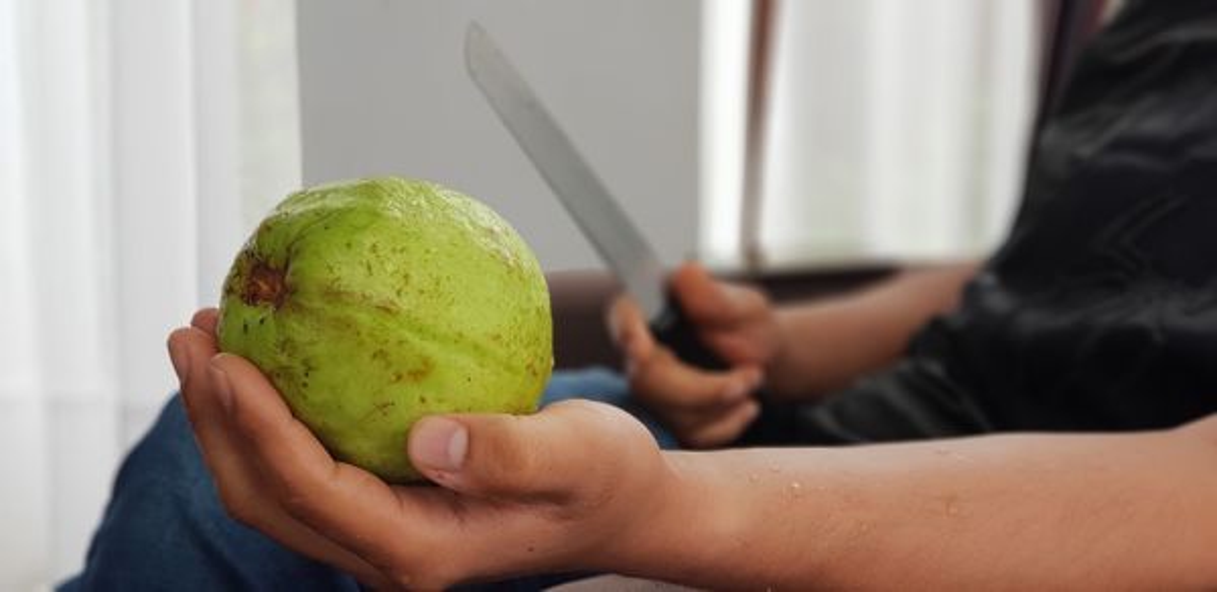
> Is the guava fruit near (388, 315) out past 310 mm from the camera? Answer yes or no.
Yes.
> Is the spot at pixel (337, 23) out past 300 mm from the camera? Answer yes or no.
Yes.
> Is the spot at pixel (577, 485) out past 700 mm from the camera? Answer yes or no.
No.
> Is the spot at pixel (213, 39) out past 2000 mm from the camera? Answer yes or no.
No.
